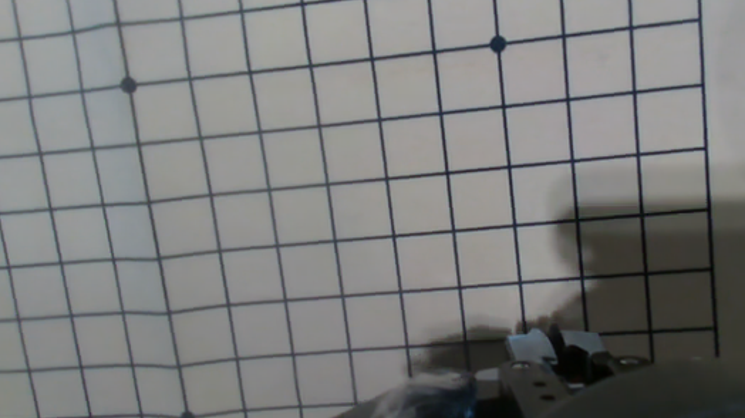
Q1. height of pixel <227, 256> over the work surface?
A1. 0 cm

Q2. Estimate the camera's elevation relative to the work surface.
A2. 24 cm

